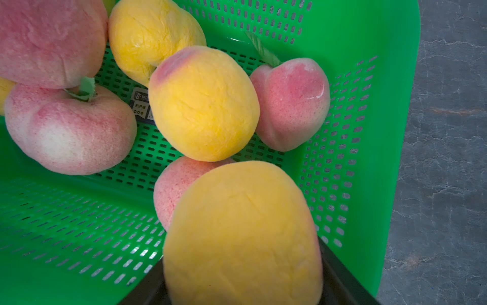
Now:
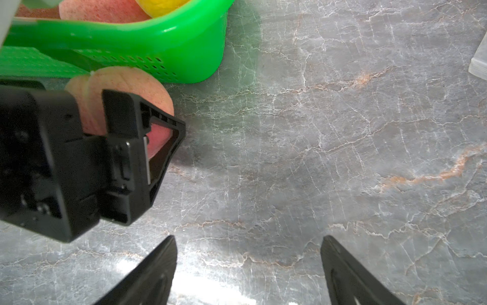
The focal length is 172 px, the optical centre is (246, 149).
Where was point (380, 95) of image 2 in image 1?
[425, 283]
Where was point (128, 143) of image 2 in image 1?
moved
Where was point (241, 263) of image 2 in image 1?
out of view
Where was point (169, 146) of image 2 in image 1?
moved
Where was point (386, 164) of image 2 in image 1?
out of view
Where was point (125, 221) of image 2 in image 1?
moved
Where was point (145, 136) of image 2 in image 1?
moved
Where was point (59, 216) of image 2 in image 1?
moved
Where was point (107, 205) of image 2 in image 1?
moved
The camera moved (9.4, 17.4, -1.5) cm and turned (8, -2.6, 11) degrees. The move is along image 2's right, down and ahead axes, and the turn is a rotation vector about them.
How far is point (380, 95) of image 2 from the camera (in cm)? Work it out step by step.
Same point in image 1: (425, 283)
Lens distortion: small, but non-square pixels can throw off triangulation
Estimated depth ≈ 17.7 cm
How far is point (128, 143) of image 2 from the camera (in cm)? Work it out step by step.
Same point in image 1: it moved, so can't triangulate
Estimated depth ≈ 8.8 cm
